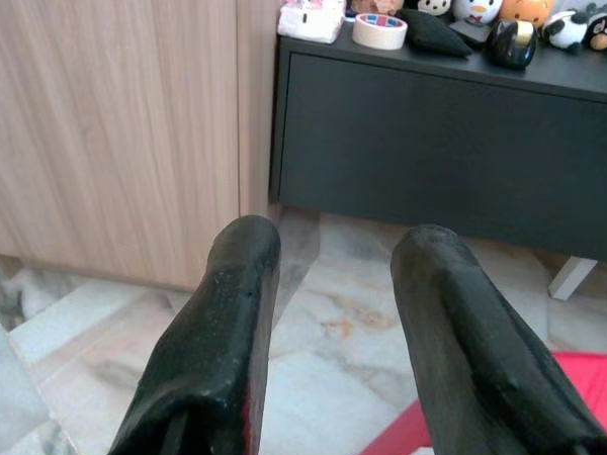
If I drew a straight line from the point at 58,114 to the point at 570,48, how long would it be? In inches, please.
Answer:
About 36.3 in
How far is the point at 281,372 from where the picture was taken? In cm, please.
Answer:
About 80.3 cm
